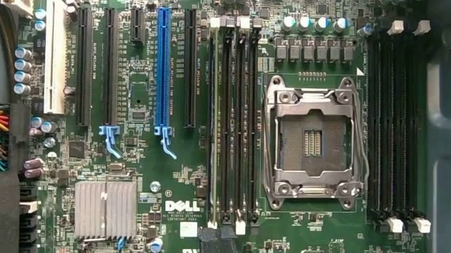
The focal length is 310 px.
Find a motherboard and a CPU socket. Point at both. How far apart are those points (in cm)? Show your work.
Motherboard: pixel (237, 97), depth ≈ 23.7 cm
CPU socket: pixel (312, 132), depth ≈ 23.7 cm
Offset in the image plane ≈ 6.4 cm
Depth offset = 23.7 − 23.7 = 0.0 cm
Total distance = √(offset in the image plane² + depth offset²) = √(6.4² + 0.0²) = 6.4 cm
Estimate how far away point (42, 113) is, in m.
0.235
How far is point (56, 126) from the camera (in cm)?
23.7
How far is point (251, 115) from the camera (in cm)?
23.7
